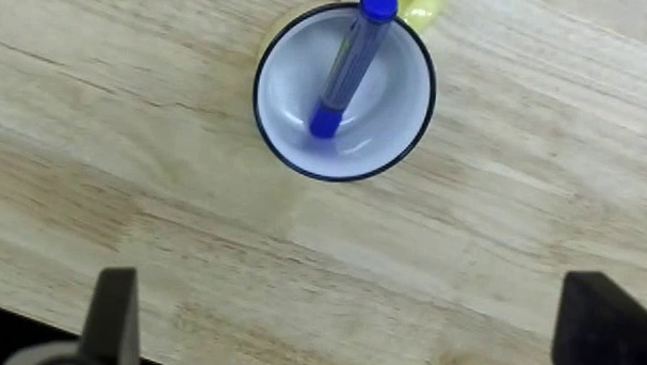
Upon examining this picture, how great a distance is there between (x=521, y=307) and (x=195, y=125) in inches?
10.36

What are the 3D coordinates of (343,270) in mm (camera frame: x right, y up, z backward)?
(13, -61, -547)

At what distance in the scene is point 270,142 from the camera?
423mm

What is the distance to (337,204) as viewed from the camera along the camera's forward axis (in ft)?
1.74

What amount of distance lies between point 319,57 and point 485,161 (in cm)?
13.8

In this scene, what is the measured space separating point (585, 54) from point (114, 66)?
0.974 feet

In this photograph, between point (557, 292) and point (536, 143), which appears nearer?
point (536, 143)

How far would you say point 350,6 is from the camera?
0.41 metres

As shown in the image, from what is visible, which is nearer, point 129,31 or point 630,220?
point 129,31

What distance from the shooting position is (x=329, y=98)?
455 millimetres

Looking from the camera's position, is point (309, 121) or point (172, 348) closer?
point (309, 121)

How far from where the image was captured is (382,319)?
0.56 meters

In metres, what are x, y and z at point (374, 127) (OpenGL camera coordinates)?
(0.029, 0.033, -0.477)

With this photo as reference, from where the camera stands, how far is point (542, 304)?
0.57m

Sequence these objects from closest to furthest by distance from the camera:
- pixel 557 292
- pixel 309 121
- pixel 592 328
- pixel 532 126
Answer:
pixel 592 328 < pixel 309 121 < pixel 532 126 < pixel 557 292

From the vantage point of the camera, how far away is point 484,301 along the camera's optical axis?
22.38 inches

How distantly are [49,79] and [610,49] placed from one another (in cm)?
35.4

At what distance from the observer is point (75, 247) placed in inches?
20.24

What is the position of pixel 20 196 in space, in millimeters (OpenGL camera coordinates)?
(-201, -9, -498)

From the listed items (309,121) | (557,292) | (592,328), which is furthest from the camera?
(557,292)

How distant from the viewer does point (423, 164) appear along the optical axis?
53.2 centimetres

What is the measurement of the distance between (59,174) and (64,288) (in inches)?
3.27

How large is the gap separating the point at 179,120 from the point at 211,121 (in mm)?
21
